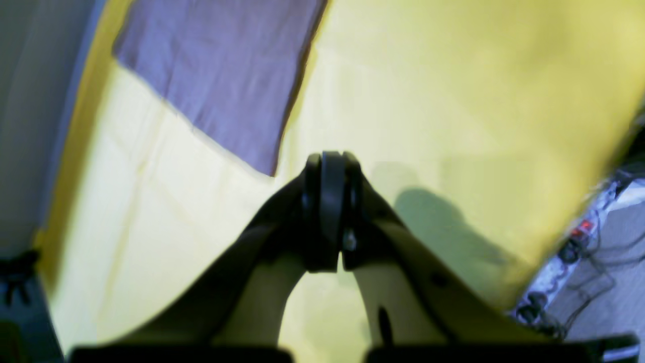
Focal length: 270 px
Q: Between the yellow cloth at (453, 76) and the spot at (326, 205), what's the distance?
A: 11.6 centimetres.
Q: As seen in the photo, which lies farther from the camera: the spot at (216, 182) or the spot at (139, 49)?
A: The spot at (139, 49).
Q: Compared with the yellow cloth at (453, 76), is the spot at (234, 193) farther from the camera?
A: Yep.
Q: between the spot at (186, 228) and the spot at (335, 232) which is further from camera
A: The spot at (186, 228).
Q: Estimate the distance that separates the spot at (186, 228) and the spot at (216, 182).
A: 6.3 centimetres.
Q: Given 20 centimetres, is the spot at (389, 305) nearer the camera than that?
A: Yep.
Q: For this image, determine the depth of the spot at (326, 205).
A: 8.9 centimetres.
